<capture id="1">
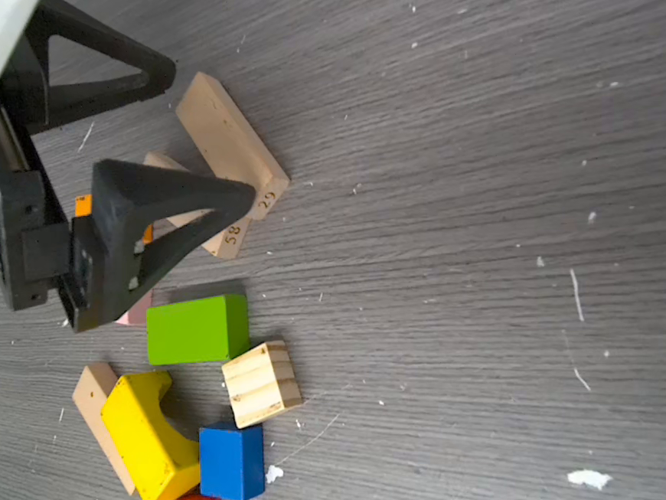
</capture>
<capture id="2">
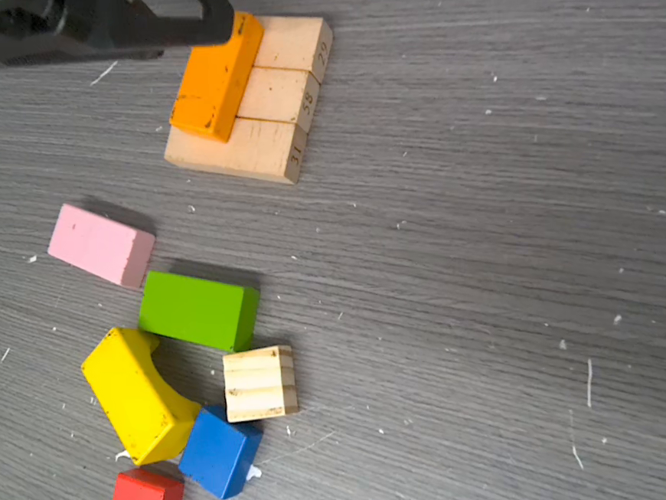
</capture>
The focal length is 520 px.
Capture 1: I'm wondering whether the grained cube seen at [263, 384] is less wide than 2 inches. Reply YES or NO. YES.
